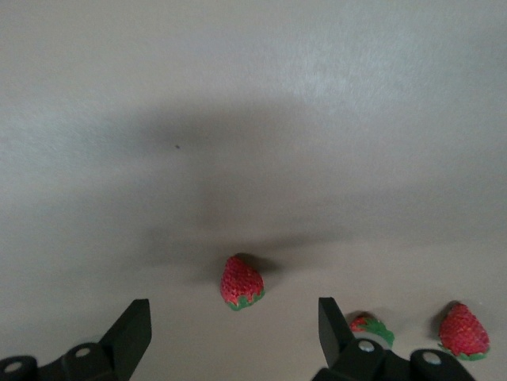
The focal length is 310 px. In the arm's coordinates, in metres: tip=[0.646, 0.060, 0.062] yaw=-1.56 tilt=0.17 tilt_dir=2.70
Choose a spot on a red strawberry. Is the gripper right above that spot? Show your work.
Red strawberry: pixel (242, 285)
Going straight down, the gripper lands at: (246, 247)
Offset right in the picture ≈ -0.002 m
Offset up in the picture ≈ -0.019 m
Picture right, in the arm's axes = (cos(yaw), sin(yaw)) = (cos(-1.56), sin(-1.56)) = (0.011, -1.000)
Picture up, in the arm's axes = (-sin(yaw), cos(yaw)) = (1.000, 0.011)
Move = offset right × picture right + offset up × picture up = -0.002 × (0.011, -1.000) + (-0.019) × (1.000, 0.011) = (-0.019, 0.002) m
New position = tip + move = (0.646, 0.060) + (-0.019, 0.002) = (0.627, 0.062) m
Length of the move = √((-0.019)² + 0.002²) = 0.019 m
Lined up (within 0.02 m)? 0.019 < 0.02, so yes
